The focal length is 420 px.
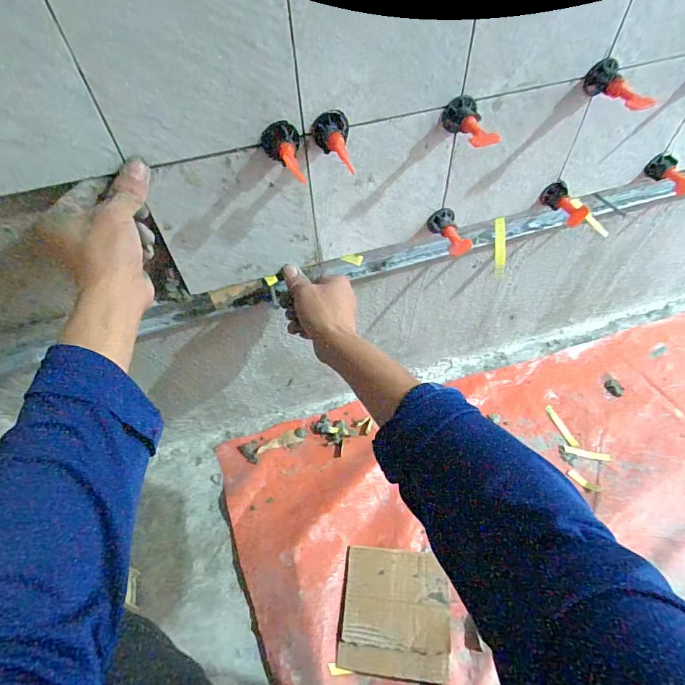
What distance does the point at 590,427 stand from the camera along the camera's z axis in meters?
0.757

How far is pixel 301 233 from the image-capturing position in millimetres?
450

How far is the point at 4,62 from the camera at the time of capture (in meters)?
0.274

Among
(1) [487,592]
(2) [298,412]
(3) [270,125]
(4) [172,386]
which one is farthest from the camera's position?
(2) [298,412]

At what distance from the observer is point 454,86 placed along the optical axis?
378 millimetres

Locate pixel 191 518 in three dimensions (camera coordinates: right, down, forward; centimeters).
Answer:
(-25.0, 29.2, 69.5)

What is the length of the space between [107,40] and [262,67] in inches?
4.10

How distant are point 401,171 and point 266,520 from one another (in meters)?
0.566

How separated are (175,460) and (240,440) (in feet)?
0.381

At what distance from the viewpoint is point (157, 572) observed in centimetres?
65.0

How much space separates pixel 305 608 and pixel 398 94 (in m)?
0.646

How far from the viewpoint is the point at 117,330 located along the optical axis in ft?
1.003

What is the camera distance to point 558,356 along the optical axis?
2.729ft

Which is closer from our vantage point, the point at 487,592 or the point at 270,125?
the point at 487,592

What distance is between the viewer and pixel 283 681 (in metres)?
0.555

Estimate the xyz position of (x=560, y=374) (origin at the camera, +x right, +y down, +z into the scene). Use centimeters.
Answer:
(43.1, 6.3, 82.8)

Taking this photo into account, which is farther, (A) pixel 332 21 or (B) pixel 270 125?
(B) pixel 270 125

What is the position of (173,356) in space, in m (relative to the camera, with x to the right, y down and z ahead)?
(-0.231, 0.019, 0.573)

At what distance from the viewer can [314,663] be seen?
0.558m

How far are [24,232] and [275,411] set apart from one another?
47.2 centimetres

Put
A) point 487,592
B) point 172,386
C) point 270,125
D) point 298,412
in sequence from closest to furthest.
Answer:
point 487,592 → point 270,125 → point 172,386 → point 298,412

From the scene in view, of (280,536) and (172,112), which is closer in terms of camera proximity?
(172,112)

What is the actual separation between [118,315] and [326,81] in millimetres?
248
